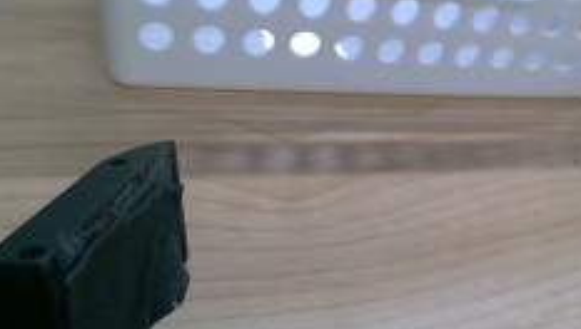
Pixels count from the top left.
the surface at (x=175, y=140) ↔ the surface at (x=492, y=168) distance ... 4 in
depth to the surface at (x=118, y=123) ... 7 in
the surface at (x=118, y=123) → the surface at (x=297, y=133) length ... 2 in
